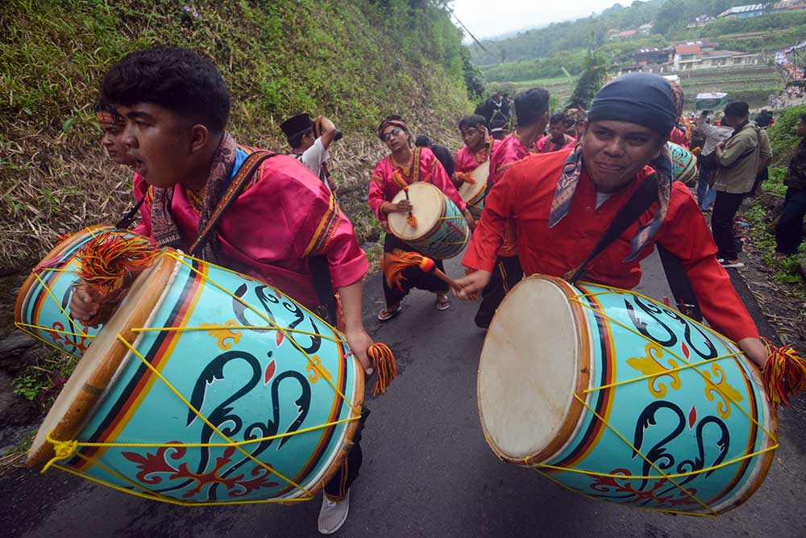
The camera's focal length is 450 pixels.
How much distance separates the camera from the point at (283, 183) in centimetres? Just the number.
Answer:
116.2
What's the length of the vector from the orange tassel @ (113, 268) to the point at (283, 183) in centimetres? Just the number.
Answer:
43.5
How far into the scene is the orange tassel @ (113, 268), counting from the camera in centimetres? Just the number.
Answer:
100.4
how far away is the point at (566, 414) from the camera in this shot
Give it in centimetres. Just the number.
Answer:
102.1
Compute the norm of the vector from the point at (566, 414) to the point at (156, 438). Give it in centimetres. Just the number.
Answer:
88.1
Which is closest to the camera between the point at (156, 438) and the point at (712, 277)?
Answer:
point at (156, 438)
